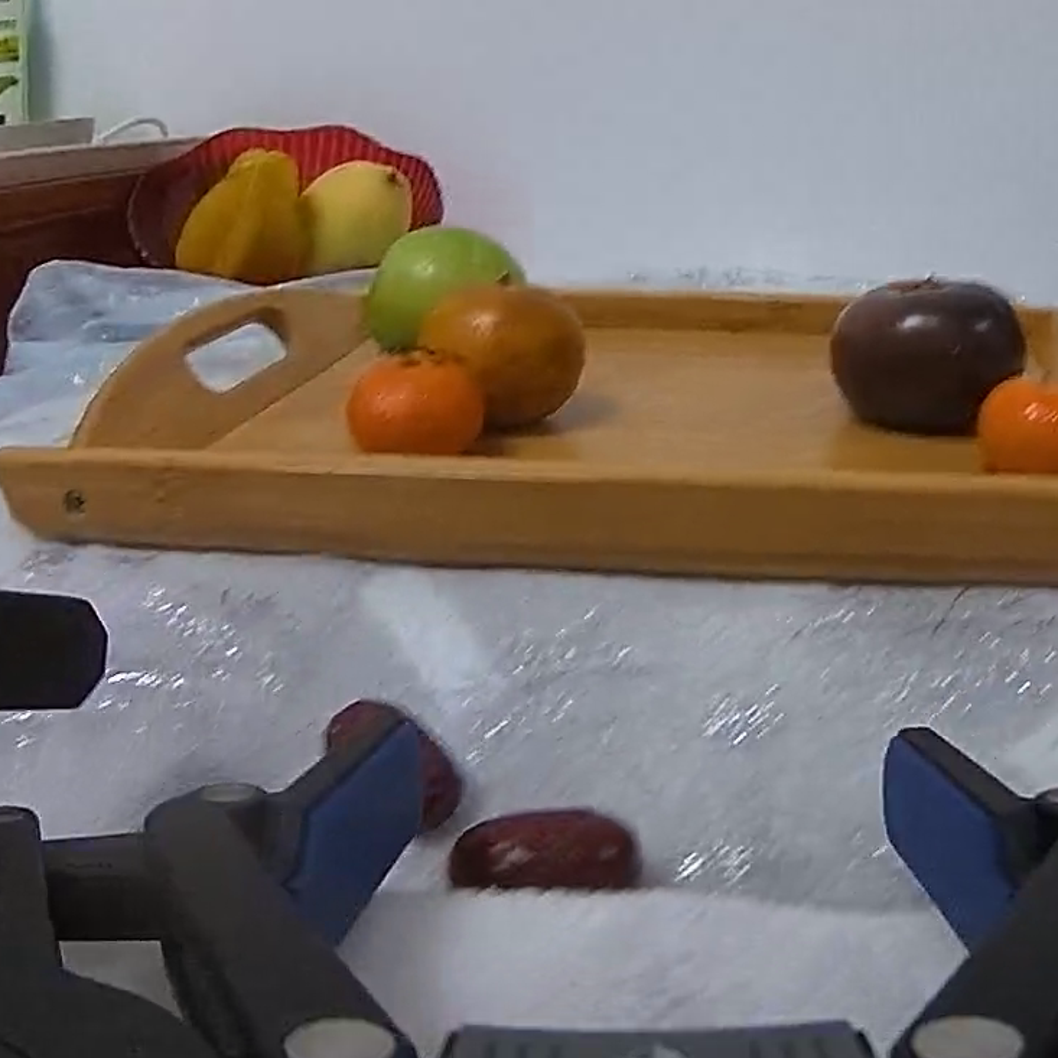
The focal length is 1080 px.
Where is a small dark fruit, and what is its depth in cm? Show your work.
Position in the image: (539, 845)
Endpoints: (452, 849), (638, 849)
Size in pixels = 638 − 452 = 186 px
Real size ≈ 3.0 cm
Depth = focal length × real size ÷ size in pixels = 1080 × 3.0 ÷ 186 = 17.4 cm
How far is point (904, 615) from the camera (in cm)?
24.7
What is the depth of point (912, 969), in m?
0.142
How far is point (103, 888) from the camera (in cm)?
7.9
